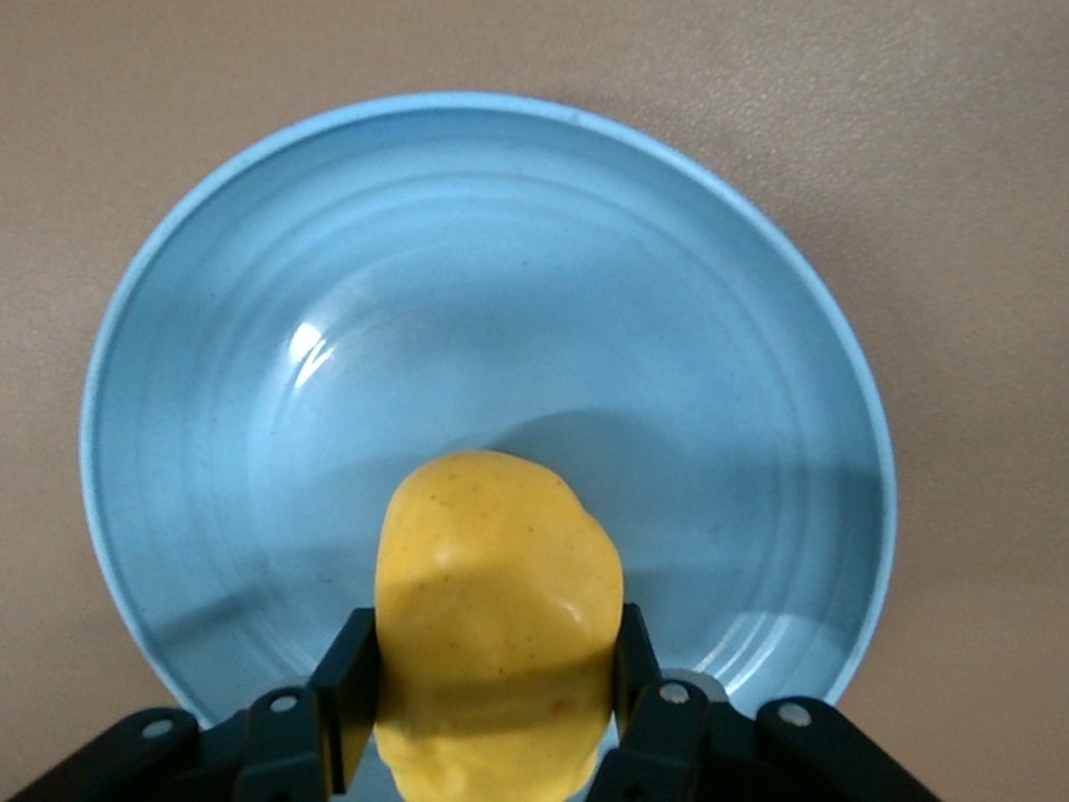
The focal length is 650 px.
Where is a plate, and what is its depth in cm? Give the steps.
Location: (421, 276)
Edge pixels: (84, 414), (877, 397)
Size in pixels = sqrt((877 - 84)^2 + (414 - 397)^2) = 793 px
Physical size ≈ 18.6 cm
Distance from the camera = focal length * physical size / size in pixels = 650 * 18.6 / 793 = 15.2 cm
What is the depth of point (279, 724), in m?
0.108
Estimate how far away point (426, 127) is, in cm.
13.7
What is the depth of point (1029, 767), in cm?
18.1
